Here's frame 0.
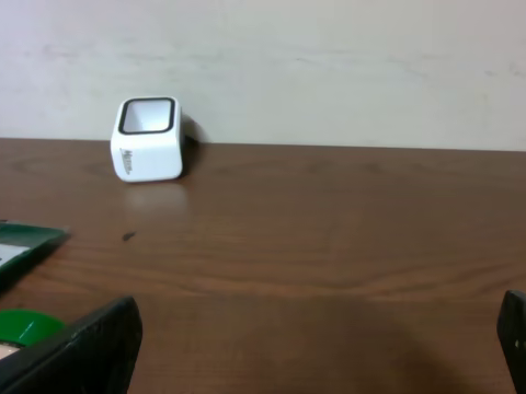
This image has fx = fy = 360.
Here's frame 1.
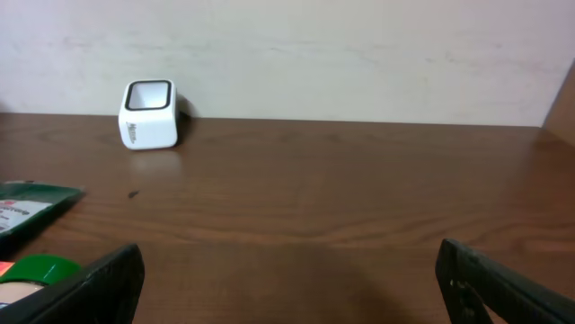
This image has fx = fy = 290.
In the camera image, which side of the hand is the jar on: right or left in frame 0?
left

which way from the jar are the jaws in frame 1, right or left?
right

